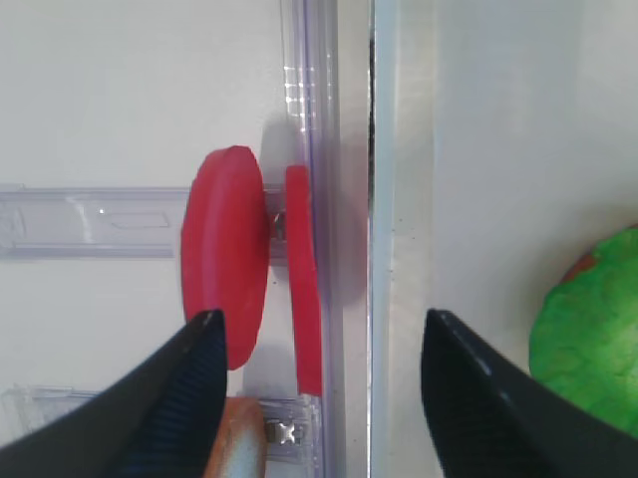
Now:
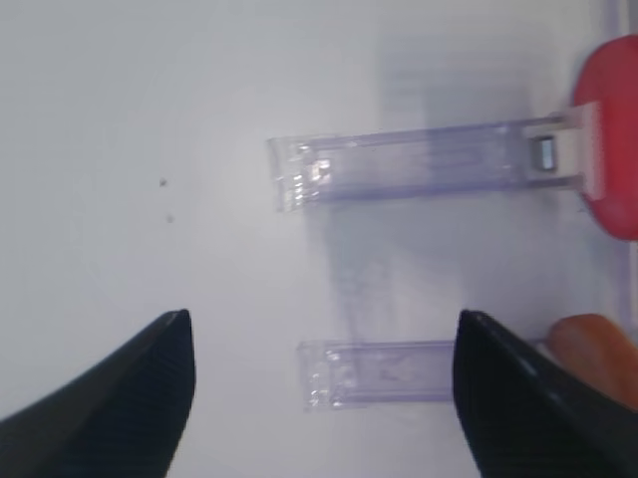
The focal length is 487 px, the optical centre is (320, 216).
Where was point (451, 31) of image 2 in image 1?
[132, 91]
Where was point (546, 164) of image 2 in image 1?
hidden
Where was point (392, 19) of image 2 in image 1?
[68, 71]
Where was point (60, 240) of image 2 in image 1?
out of view
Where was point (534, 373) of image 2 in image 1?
on the gripper
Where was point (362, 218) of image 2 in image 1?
[64, 277]
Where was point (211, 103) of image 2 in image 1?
out of view
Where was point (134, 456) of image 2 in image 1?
on the gripper
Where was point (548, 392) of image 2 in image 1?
on the gripper
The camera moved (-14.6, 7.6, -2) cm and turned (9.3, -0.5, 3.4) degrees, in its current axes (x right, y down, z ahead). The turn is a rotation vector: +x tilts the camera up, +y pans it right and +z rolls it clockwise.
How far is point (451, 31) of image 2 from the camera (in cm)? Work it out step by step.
In image 1: (132, 91)
Lens distortion: small
Corrected for the turn = (132, 91) rotated by (-9.3, 0.5, -3.4) degrees = (137, 184)
Disparity in x = 137 − 451 = -314 px
Pixels from centre = 137 − 320 = -183 px
Depth = (focal length × move right − pixels from centre × move ahead) / disparity = (487 × (-14.6) − (-183) × (-2)) / (-314) = (-7110.2 − 366) / (-314) = -7476.2 / (-314) = 23.8 cm
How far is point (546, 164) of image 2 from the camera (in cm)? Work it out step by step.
In image 1: hidden, so can't triangulate
Estimated depth ≈ 21.8 cm
